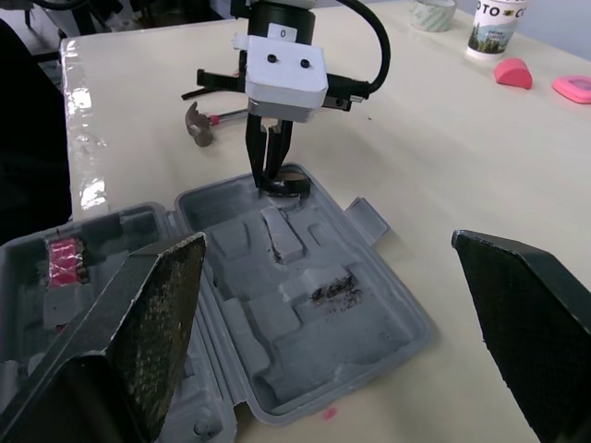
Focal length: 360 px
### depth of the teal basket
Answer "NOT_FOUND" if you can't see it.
NOT_FOUND

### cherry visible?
No.

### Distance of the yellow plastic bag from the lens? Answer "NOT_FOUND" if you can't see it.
NOT_FOUND

